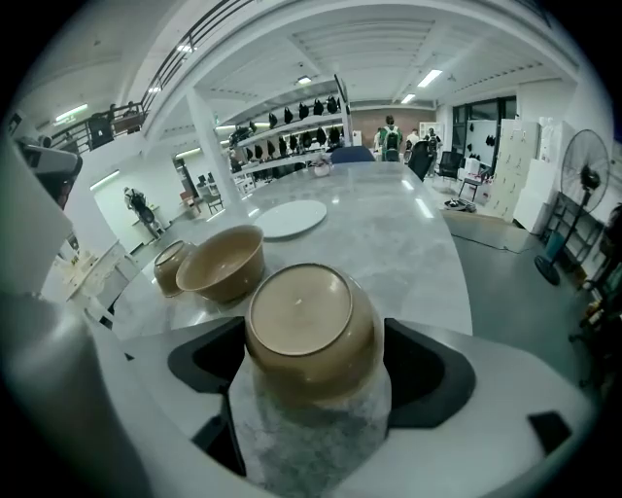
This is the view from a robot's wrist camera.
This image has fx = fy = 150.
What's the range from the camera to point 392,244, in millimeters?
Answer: 181 millimeters
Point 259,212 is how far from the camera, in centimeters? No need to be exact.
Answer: 37 centimeters
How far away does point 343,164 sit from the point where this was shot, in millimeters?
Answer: 797 millimeters
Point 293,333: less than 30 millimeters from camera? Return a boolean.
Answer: False
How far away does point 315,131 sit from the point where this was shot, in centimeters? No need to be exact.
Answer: 189 centimeters
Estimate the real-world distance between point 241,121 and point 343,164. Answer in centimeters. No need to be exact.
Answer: 227 centimeters
